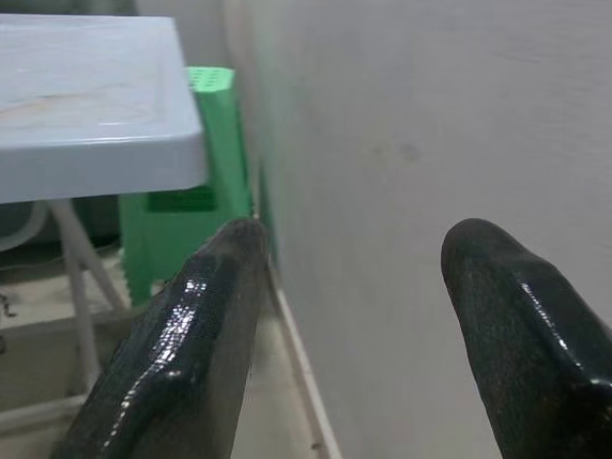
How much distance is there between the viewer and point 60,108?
359mm

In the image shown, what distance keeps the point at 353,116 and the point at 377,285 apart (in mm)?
192

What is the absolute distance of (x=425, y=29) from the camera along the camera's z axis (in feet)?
1.078

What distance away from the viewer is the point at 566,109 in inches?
8.50

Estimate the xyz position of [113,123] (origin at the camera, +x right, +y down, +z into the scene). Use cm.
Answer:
(-14.7, -8.1, 33.3)

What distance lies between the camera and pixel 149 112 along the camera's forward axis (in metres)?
0.360

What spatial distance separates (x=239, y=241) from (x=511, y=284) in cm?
4.9

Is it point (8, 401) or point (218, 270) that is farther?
point (8, 401)

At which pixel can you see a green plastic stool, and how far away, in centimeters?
(227, 144), 96.6 centimeters

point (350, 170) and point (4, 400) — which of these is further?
point (4, 400)

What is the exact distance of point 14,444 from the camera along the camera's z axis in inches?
33.74

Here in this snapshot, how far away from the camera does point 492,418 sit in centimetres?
7.9

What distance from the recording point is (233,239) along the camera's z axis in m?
0.085

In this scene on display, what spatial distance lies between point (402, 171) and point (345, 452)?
535 mm

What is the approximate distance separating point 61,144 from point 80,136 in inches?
0.56

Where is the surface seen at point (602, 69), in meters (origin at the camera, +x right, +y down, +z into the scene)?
(0.139, -0.075, 0.195)

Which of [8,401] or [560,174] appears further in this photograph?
[8,401]

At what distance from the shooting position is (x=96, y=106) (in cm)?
36.7
